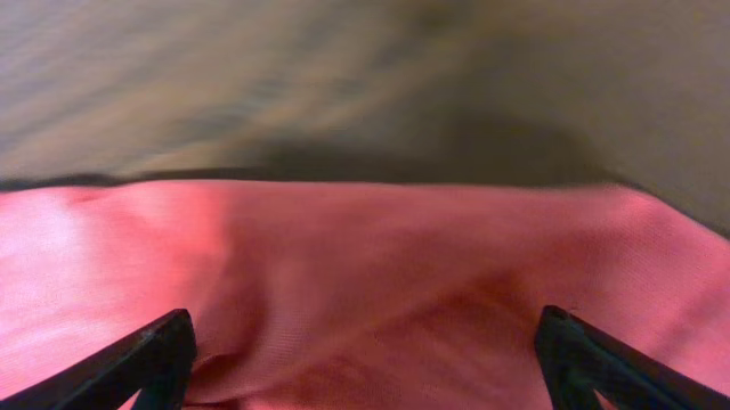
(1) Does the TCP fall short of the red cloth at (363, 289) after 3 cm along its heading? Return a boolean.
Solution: False
